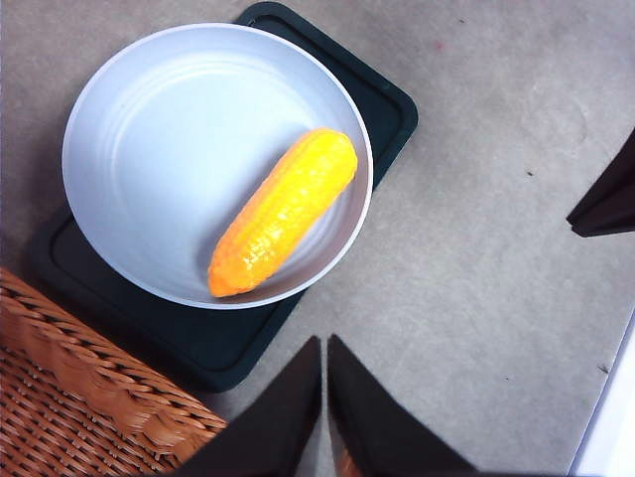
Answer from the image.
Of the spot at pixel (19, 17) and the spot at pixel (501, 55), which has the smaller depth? the spot at pixel (19, 17)
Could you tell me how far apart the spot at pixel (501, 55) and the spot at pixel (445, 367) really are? about 278 mm
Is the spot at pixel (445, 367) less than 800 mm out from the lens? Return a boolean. true
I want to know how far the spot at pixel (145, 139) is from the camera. about 326 mm
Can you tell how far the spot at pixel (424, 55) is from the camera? about 390 mm
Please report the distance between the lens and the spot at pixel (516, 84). about 400 mm
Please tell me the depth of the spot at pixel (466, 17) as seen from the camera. about 408 mm
